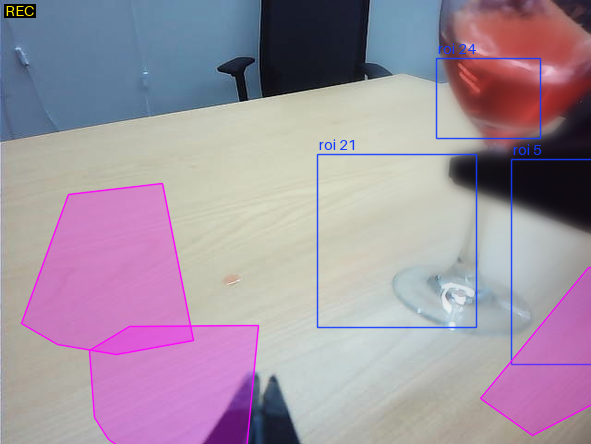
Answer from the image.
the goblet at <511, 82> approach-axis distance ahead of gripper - 4 inches
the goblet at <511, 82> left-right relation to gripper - right
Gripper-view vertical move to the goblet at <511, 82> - up
